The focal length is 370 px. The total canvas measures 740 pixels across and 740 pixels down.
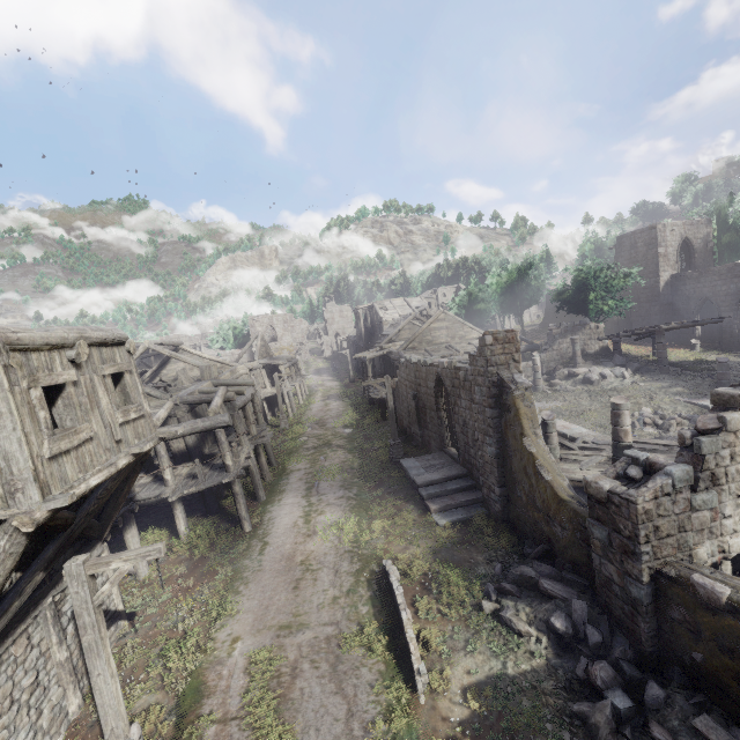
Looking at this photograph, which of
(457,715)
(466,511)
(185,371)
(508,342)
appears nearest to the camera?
(457,715)

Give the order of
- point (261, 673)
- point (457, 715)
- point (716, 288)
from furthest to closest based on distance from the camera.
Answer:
point (716, 288) > point (261, 673) > point (457, 715)

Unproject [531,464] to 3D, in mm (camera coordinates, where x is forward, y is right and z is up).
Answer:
(11328, 4938, -2885)

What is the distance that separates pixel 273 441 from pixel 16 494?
22.2 metres

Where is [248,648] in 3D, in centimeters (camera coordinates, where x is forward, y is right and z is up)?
(952, -314, -715)

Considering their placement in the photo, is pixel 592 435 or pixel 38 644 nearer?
pixel 38 644

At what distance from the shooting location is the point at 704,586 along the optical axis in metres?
6.63

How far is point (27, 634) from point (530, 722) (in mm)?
10521

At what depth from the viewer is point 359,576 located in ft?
38.0

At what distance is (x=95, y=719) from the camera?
8.48 m

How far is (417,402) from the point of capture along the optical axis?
70.1 feet

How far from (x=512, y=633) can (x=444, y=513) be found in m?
5.29

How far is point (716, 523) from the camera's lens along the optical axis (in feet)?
27.4

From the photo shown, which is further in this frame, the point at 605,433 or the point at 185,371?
the point at 185,371

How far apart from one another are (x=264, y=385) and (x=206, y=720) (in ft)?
103

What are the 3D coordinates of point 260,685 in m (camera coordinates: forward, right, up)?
(8.49, -2.51, -7.23)

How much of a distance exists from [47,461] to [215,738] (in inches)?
256

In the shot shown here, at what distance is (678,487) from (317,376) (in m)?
57.3

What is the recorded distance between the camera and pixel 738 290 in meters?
27.8

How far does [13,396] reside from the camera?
236 inches

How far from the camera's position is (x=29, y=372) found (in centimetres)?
650

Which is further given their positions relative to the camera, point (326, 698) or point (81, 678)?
point (81, 678)

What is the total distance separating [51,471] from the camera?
653 centimetres
